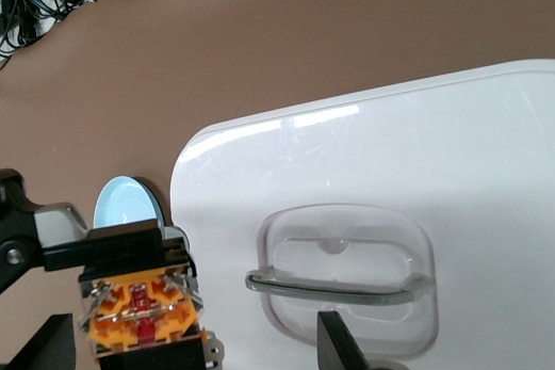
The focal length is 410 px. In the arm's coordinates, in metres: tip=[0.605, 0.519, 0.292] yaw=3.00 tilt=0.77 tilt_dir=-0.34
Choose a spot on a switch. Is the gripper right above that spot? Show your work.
Switch: at (140, 308)
Where the gripper would land: (195, 320)
Gap right in the picture ≈ -0.007 m
Gap up in the picture ≈ 0.008 m
Picture right, in the arm's axes = (cos(yaw), sin(yaw)) = (cos(3.00), sin(3.00)) = (-0.990, 0.141)
Picture up, in the arm's axes = (-sin(yaw), cos(yaw)) = (-0.141, -0.990)
Move = gap right · picture right + gap up · picture up = -0.007 · (-0.990, 0.141) + 0.008 · (-0.141, -0.990) = (0.006, -0.009) m
Goal = tip + move = (0.605, 0.519) + (0.006, -0.009) = (0.611, 0.510) m
Length of the move = √(0.006² + (-0.009)²) = 0.011 m
Lined up (within 0.02 m)? 0.011 < 0.02, so yes
